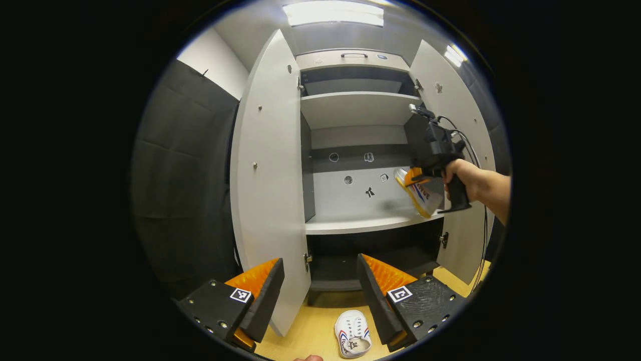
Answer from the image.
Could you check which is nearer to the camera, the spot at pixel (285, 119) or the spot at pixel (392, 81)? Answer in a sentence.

Between the spot at pixel (285, 119) and the spot at pixel (392, 81), the one more in the foreground is the spot at pixel (285, 119).

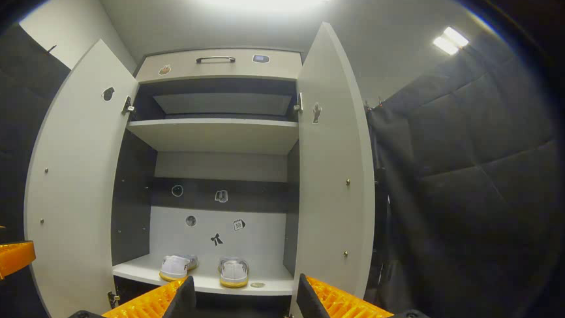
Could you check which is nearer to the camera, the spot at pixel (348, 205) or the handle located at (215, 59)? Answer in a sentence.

Between the spot at pixel (348, 205) and the handle located at (215, 59), the one more in the foreground is the spot at pixel (348, 205).

